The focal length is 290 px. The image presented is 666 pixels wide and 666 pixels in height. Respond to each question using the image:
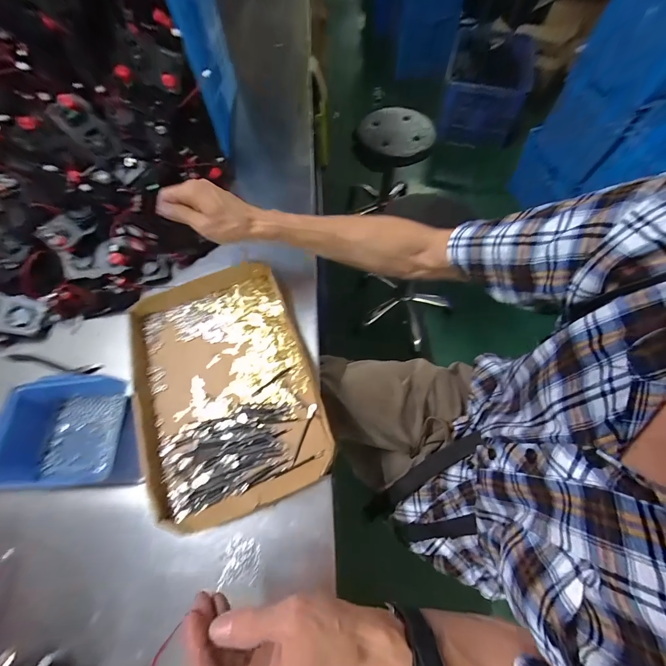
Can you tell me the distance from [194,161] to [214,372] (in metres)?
0.409

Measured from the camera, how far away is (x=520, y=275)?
0.991 ft

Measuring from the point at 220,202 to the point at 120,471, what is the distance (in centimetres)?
37.5

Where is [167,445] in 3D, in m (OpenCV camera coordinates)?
(-0.218, 0.149, 0.388)

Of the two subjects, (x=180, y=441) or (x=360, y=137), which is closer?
(x=180, y=441)

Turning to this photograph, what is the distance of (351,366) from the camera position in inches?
20.65

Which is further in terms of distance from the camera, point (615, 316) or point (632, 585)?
point (615, 316)

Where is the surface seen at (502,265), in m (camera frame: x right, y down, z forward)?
(0.182, -0.072, 0.317)

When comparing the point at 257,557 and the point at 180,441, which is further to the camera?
the point at 180,441

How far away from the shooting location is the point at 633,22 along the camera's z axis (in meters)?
0.804

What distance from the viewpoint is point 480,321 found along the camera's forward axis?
121.8 cm

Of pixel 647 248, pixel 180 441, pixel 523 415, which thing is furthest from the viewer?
pixel 180 441

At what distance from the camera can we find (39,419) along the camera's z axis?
1.321ft

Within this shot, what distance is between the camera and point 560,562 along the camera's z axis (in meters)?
0.215

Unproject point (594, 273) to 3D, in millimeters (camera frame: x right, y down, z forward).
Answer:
(207, -47, 233)

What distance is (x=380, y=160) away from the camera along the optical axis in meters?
1.124

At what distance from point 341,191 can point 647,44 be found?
1.050 metres

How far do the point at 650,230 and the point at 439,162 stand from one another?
173.7 cm

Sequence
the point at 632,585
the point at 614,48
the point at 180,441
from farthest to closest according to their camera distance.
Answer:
the point at 614,48 → the point at 180,441 → the point at 632,585

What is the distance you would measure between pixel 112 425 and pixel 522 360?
53.5 centimetres

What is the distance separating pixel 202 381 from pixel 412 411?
0.326m

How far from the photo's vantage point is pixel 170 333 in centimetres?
45.8

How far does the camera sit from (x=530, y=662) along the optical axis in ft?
0.826
